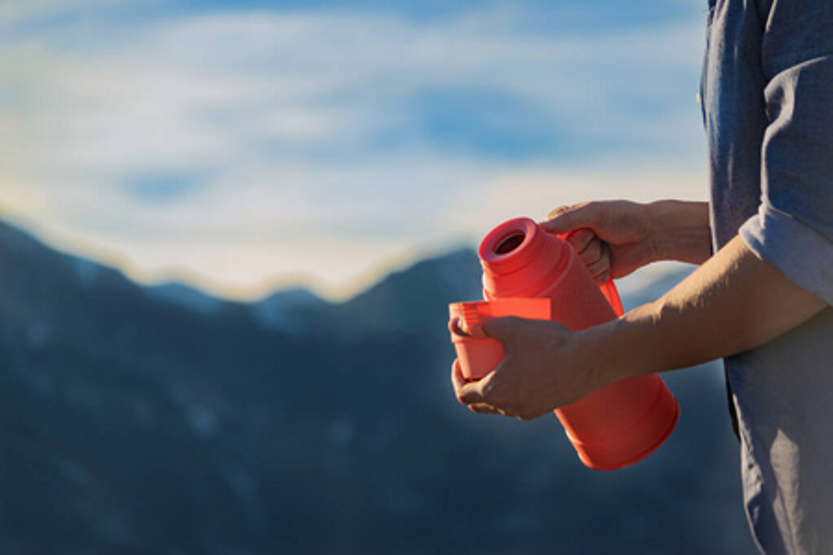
Please determine how far apart the point at (563, 265) and the thermos bottle near (576, 308) are. Give it in m.
0.05
how far away is the thermos bottle near (576, 308) from the camera in this shot
Give it in m.
1.48
Which sits closer to the camera, the point at (759, 19) or the point at (641, 444), in this frame?
point at (759, 19)
Distance of the point at (759, 19) relative to the point at (641, 444)? Give it in m.
0.47
Tell me how far into the scene the point at (563, 265) sits, measured from the camera. Give it in m.
1.49
Distance of the point at (721, 126) from the lens? Give it in m.
1.32
